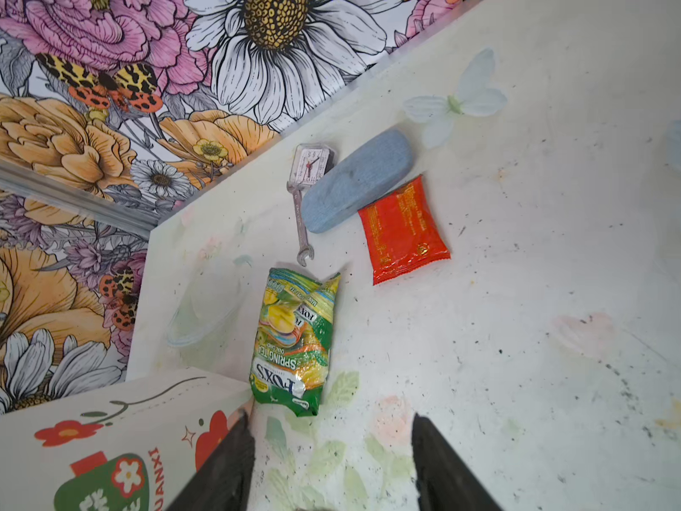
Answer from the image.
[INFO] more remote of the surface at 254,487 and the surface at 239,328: the surface at 239,328
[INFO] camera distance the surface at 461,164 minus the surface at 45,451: 0.130 metres
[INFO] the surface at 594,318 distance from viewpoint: 0.219 metres
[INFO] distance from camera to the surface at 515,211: 0.272 metres
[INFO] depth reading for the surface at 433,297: 0.291 metres
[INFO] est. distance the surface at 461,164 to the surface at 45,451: 0.417 metres
